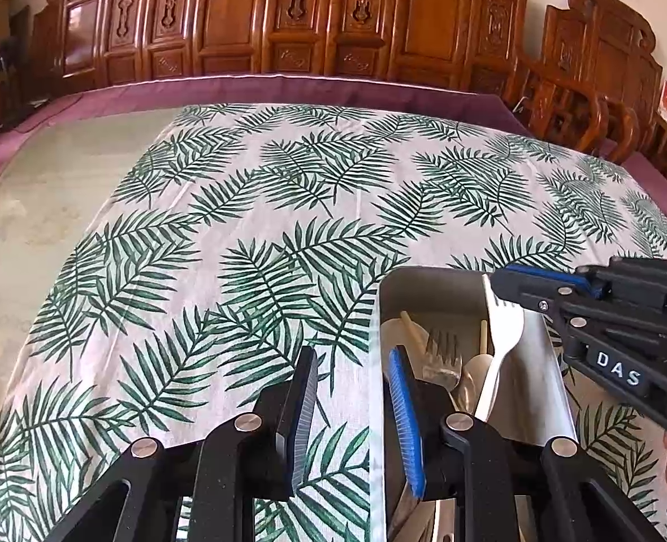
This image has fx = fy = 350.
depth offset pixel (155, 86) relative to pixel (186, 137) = 501 mm
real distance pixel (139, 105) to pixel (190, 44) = 352 mm
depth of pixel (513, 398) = 222 mm
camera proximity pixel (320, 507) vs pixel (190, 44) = pixel (320, 507)
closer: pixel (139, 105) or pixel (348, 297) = pixel (348, 297)
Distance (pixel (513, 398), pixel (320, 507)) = 158 mm
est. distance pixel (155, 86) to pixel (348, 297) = 1136 mm
